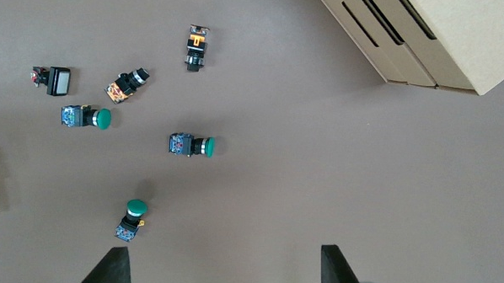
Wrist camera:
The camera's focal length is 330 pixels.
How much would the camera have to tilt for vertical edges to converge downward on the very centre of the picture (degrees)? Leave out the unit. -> 13
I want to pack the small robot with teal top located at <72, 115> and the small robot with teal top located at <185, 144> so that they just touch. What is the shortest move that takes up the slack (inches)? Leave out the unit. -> 4.4
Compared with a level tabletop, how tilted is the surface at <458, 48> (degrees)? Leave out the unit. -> 3
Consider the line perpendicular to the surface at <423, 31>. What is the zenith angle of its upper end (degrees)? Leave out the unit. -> 89
